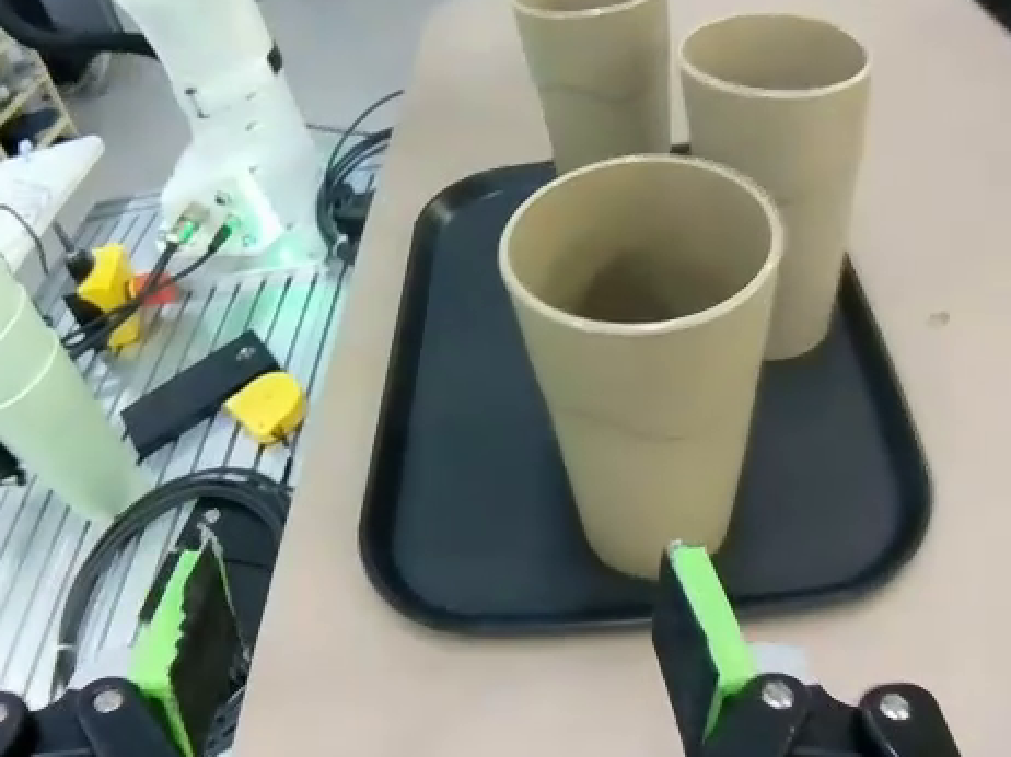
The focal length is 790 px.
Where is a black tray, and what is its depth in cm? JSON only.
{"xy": [475, 550], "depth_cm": 35.1}
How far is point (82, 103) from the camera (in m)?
3.605
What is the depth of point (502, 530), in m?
0.355
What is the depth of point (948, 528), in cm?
29.7
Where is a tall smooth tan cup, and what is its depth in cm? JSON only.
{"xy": [640, 261], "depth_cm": 28.8}
